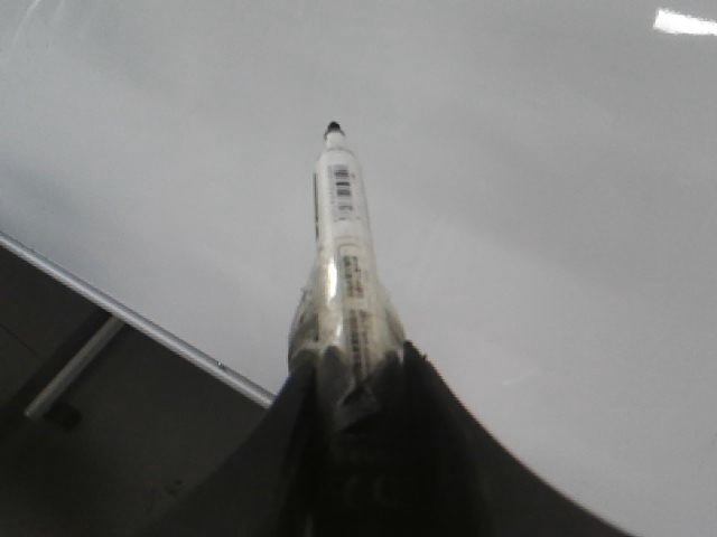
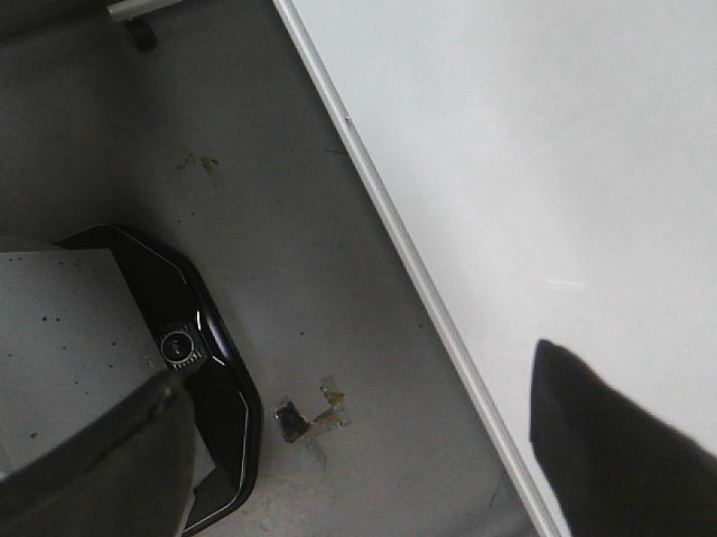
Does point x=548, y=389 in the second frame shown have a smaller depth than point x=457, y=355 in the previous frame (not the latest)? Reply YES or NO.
YES.
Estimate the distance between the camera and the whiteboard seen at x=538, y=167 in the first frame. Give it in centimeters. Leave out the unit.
32.2
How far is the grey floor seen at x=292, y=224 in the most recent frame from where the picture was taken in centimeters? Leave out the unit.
108.8
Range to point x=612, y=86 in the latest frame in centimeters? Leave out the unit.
29.3
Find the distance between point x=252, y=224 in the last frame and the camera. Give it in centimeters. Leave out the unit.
107.7
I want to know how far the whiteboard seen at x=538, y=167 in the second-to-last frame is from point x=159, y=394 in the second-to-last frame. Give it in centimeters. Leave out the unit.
114.0
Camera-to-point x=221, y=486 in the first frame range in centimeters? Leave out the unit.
7.2
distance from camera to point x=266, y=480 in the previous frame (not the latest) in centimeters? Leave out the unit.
7.3
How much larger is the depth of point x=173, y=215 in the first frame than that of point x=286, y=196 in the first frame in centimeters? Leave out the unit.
6.5
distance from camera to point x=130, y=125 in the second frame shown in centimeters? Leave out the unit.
107.4
